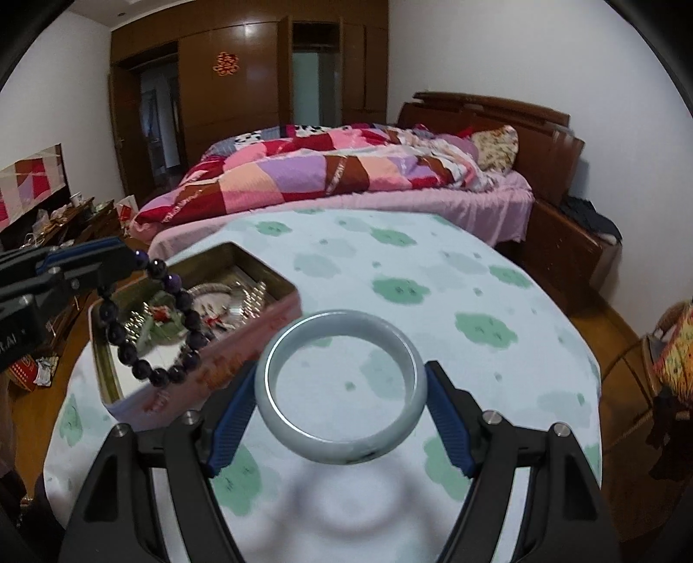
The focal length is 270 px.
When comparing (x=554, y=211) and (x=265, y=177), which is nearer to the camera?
(x=265, y=177)

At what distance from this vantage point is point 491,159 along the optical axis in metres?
1.257

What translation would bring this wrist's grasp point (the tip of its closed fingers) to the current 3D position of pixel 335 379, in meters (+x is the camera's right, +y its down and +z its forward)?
(-0.004, 0.033, 0.084)

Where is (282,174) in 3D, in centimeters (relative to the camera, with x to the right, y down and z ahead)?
(-20.2, -43.9, 87.5)

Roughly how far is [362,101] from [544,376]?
3.605 meters

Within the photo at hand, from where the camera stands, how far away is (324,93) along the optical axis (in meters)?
2.953

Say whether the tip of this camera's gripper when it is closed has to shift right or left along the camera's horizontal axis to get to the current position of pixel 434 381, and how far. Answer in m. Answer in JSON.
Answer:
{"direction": "right", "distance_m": 0.037}

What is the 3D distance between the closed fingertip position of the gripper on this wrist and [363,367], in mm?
99

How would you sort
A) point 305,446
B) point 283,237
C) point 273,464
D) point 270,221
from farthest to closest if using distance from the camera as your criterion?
point 270,221 > point 283,237 > point 273,464 > point 305,446

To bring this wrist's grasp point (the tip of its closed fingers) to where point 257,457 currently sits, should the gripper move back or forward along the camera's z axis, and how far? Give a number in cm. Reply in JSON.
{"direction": "forward", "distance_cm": 2.8}

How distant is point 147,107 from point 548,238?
196.81 inches

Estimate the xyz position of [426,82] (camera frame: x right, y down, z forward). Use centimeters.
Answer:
(94.3, -227.3, 203.9)

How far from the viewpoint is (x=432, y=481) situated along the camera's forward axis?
0.139m

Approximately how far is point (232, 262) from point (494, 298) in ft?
1.080

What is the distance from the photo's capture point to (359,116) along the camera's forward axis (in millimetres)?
2845

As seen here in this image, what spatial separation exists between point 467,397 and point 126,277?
166 millimetres

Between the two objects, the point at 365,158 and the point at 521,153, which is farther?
the point at 521,153

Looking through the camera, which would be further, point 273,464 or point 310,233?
point 310,233

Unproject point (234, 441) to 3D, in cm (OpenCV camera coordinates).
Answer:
(-3.7, 5.3, 8.0)

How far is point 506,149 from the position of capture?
3.999ft

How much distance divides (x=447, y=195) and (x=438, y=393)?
1165mm

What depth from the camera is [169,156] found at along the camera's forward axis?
3498mm

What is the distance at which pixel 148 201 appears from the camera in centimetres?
269.6

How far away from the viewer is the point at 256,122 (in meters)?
2.576

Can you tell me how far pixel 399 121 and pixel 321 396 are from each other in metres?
3.014

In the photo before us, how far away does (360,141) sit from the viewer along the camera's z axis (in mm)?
1188

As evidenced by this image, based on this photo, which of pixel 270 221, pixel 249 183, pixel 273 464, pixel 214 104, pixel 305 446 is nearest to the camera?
pixel 305 446
